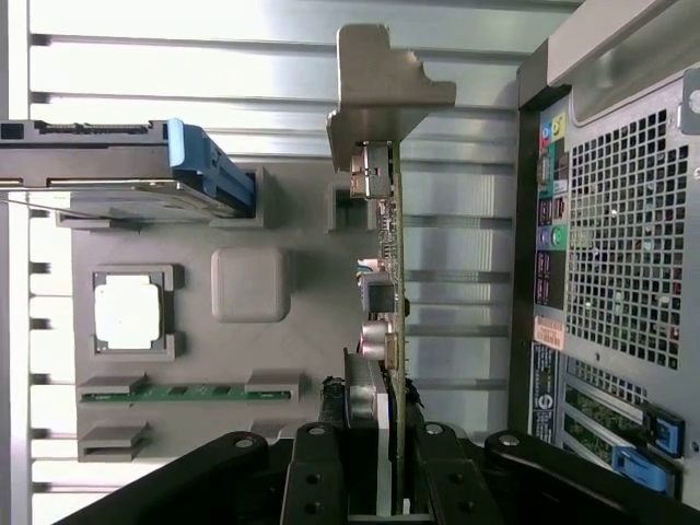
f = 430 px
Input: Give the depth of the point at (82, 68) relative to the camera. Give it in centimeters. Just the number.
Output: 30.2
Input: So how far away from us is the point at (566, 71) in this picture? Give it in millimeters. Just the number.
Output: 238
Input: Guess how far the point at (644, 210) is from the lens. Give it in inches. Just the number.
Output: 7.6
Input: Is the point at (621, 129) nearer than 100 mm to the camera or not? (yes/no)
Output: no
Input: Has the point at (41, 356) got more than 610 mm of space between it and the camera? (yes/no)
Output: no
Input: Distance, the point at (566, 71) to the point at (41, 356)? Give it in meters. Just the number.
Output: 0.390
